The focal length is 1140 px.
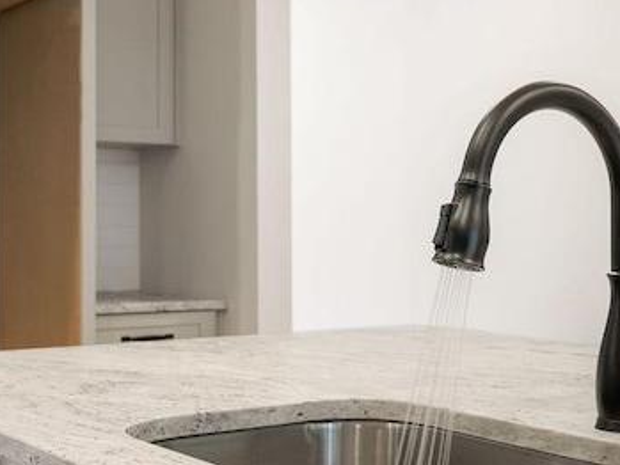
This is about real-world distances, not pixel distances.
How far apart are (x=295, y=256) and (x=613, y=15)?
9.48 ft

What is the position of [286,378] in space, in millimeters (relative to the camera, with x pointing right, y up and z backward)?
(-33, -213, -1655)

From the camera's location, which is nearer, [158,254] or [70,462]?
[70,462]

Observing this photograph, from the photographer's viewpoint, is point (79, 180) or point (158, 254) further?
point (158, 254)

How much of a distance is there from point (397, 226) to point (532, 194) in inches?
46.6

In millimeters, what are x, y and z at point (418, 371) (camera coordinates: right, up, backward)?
(163, -210, -1702)

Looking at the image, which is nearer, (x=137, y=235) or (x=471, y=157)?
(x=471, y=157)

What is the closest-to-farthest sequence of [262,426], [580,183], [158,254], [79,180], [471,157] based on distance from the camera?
[471,157] < [262,426] < [79,180] < [158,254] < [580,183]

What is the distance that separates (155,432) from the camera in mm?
1321

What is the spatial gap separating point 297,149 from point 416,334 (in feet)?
16.7

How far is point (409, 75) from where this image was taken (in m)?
6.31

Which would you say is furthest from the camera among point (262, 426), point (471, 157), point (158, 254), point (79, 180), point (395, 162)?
point (395, 162)

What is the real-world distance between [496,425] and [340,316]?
18.1ft

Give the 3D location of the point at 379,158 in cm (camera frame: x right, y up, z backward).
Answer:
(40, 43, -656)

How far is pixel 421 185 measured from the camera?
20.5 feet

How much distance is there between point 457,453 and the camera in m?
1.36

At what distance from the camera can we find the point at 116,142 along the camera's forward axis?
3.81 metres

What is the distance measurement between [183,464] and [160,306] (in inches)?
100

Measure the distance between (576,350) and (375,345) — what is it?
36cm

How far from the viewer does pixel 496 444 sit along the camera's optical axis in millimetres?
1308

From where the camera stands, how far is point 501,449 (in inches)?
51.2

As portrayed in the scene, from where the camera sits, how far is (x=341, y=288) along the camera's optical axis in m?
6.76

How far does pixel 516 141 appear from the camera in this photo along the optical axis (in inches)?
218
